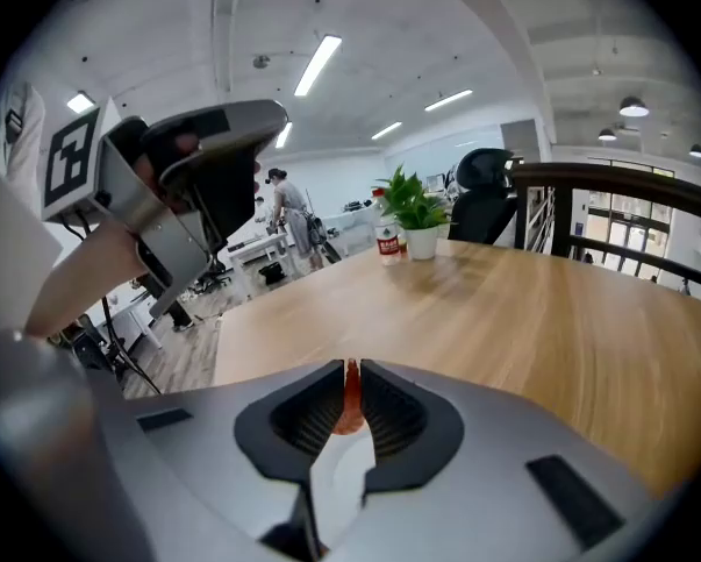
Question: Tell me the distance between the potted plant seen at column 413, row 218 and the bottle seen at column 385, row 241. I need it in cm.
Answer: about 10.8 centimeters

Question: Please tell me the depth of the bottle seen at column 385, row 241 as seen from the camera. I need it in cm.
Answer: about 52.2 centimeters

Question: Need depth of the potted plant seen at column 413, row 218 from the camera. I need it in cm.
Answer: about 48.4 centimeters

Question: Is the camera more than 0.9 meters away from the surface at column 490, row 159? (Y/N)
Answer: N

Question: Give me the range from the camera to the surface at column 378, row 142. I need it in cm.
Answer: about 536.9 centimeters

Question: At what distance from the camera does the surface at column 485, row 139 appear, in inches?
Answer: about 122.0 inches

